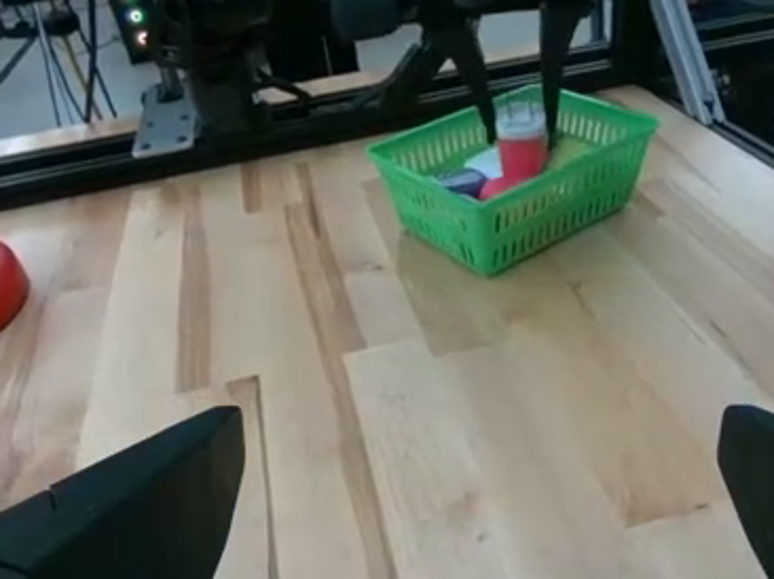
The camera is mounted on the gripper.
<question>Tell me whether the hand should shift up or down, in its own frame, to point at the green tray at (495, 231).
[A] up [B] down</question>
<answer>[B] down</answer>
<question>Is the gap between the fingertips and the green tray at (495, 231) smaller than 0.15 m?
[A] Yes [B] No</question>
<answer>[B] No</answer>
